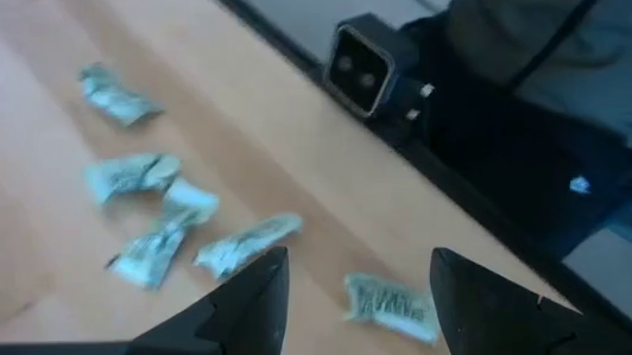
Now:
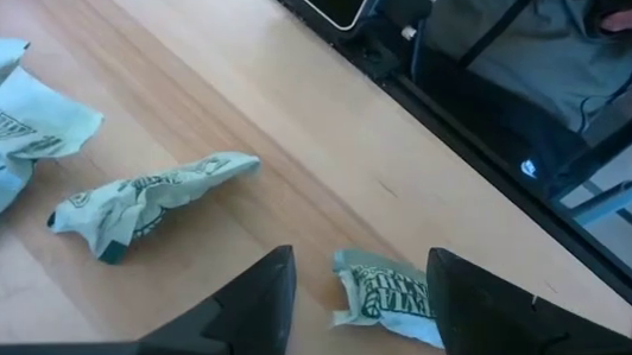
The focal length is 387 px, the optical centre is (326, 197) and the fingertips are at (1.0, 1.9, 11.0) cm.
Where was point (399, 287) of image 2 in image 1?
[386, 297]
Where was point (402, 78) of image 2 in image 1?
[414, 142]
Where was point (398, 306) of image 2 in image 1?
[383, 309]
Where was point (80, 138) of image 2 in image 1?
[208, 213]
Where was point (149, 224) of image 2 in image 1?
[243, 260]
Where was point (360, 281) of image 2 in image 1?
[362, 293]
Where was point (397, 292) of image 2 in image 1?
[384, 300]
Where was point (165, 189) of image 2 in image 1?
[252, 240]
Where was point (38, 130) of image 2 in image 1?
[189, 209]
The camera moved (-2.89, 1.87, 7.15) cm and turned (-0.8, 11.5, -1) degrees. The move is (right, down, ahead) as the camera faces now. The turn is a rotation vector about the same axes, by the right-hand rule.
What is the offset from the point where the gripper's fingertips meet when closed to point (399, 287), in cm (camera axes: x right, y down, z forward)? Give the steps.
Same point in image 1: (386, 297)
Lens distortion: small
Without the rotation = (386, 297) rotated by (0.8, -11.5, 1) degrees = (306, 291)
Parallax in x = 306 - 399 = -93 px
Pixels from centre = 306 - 326 = -20 px
Depth = (focal length * move right - pixels from centre * move ahead) / parallax = (387 * (-2.89) - (-20) * 7.15) / (-93) = (-1118.43 - (-143)) / (-93) = -975.43 / (-93) = 10.5 cm
Right of the camera = (x - centre x) * depth / focal length = (399 - 326) * 10.5 / 387 = 2.0 cm
Down from the camera = (y - centre y) * depth / focal length = (287 - 197) * 10.5 / 387 = 2.4 cm
Offset = (right, down, depth) - fingertips = (2.0, 2.4, 10.5) - (1.0, 1.9, 11.0) = (1.0, 0.5, -0.5) cm
Is that point where the fingertips would close? yes
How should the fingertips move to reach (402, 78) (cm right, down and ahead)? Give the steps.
Same point in image 1: (414, 142)
Lens distortion: small
Without the rotation = (414, 142) rotated by (0.8, -11.5, 1) degrees = (336, 139)
Parallax in x = 336 - 402 = -66 px
Pixels from centre = 336 - 326 = 10 px
Depth = (focal length * move right - pixels from centre * move ahead) / parallax = (387 * (-2.89) - 10 * 7.15) / (-66) = (-1118.43 - 71.5) / (-66) = -1189.93 / (-66) = 18.0 cm
Right of the camera = (x - centre x) * depth / focal length = (402 - 326) * 18.0 / 387 = 3.5 cm
Down from the camera = (y - centre y) * depth / focal length = (78 - 197) * 18.0 / 387 = -5.5 cm
Offset = (right, down, depth) - fingertips = (3.5, -5.5, 18.0) - (1.0, 1.9, 11.0) = (2.5, -7.4, 7.0) cm
Is that point where the fingertips would close? no
